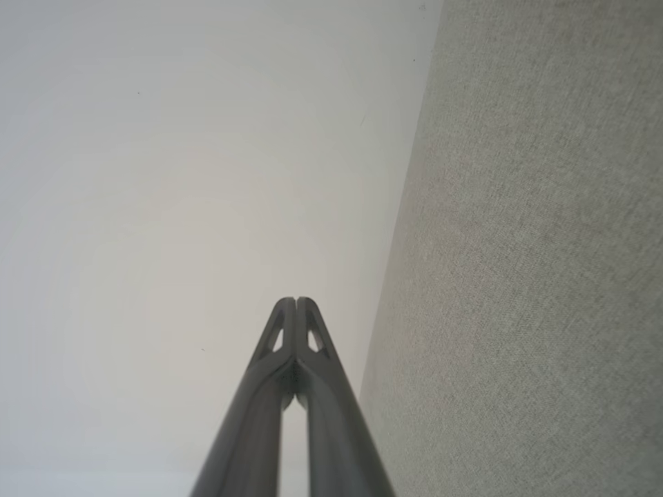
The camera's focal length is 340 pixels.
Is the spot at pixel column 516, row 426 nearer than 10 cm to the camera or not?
No
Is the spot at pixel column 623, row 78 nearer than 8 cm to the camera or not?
No
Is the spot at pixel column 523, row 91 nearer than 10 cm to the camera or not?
No
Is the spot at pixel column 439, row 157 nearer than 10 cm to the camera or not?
No
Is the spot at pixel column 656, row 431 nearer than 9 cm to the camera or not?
No
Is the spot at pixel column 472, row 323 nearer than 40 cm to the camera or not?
Yes
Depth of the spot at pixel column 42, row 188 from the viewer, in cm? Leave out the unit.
48.0
